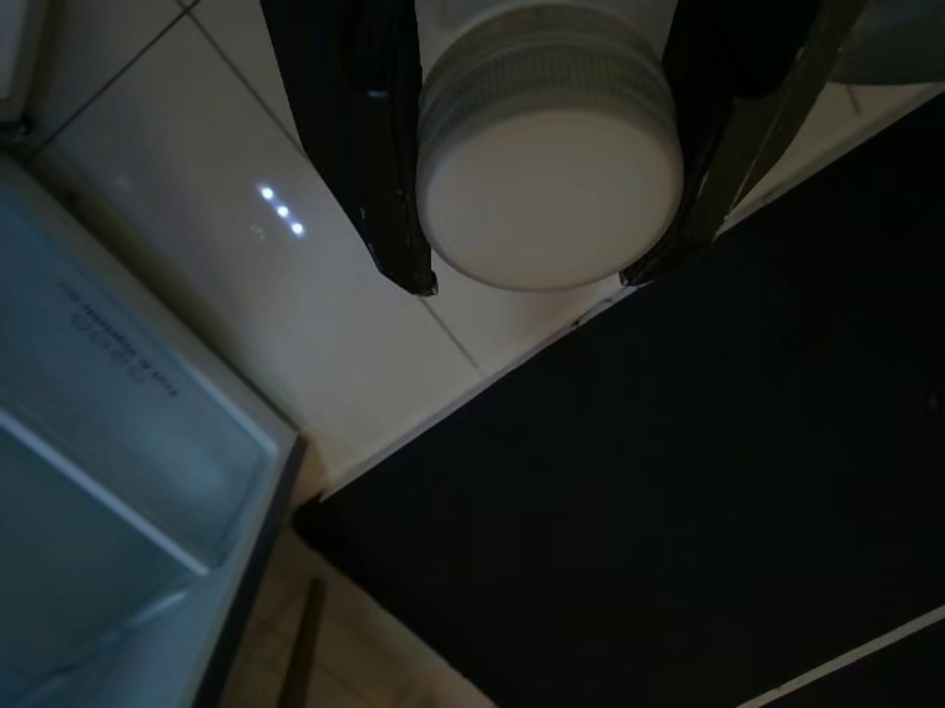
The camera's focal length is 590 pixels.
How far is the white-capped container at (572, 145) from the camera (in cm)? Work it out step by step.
Physical size ~ 3.0 cm
Opposite edges: (420, 145), (678, 145)
Size in pixels = 678 - 420 = 258 px
Distance from the camera = focal length * physical size / size in pixels = 590 * 3.0 / 258 = 6.9 cm
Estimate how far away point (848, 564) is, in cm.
93.7
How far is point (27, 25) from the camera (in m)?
0.584
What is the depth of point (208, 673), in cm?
46.8
